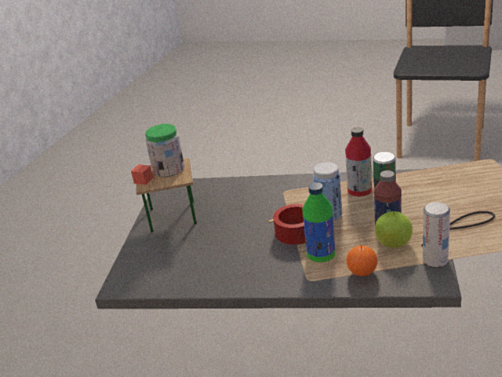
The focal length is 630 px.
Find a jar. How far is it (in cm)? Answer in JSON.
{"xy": [165, 150], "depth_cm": 152.0}
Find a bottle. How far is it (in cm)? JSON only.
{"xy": [387, 195], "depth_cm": 141.2}
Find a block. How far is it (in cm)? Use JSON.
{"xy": [142, 174], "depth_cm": 152.8}
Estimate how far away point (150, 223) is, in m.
1.574
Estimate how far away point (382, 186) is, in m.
1.418
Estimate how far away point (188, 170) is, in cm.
157.7
